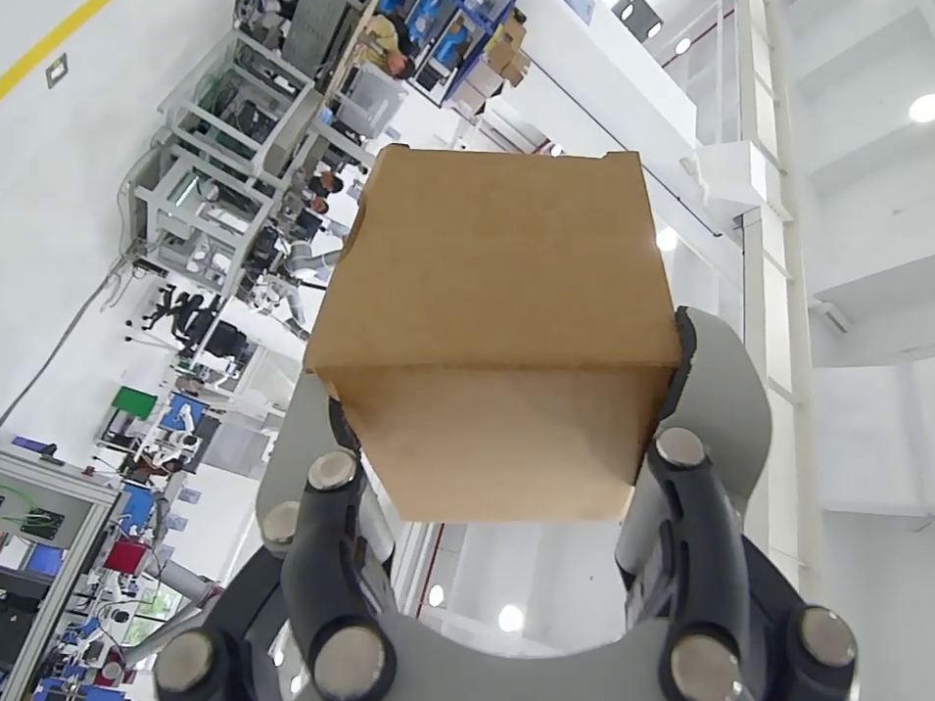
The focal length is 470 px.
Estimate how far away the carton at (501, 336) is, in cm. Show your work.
Real size ≈ 7.9 cm
Edge pixels: (313, 332), (678, 341)
Size in pixels = √((678 − 313)² + (341 − 332)²) = 365 px
Distance from the camera = focal length × real size / size in pixels = 470 × 7.9 / 365 = 10.2 cm
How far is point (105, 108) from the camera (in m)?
2.227
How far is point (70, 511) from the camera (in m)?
2.235
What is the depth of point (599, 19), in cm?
438.1
